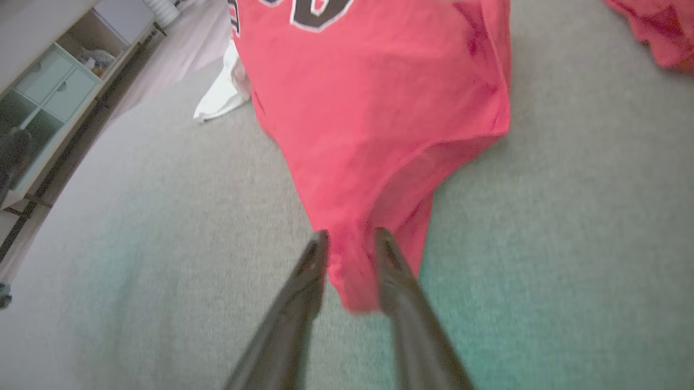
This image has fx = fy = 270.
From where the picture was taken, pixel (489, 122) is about 14 cm away.
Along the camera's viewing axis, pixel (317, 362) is 15 cm out.
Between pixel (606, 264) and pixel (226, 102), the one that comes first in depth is pixel (606, 264).
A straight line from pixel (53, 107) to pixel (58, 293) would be 209 cm long.
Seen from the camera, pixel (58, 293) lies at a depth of 28 cm.
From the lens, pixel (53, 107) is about 154 cm away.
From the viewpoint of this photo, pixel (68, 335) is 24 cm away.
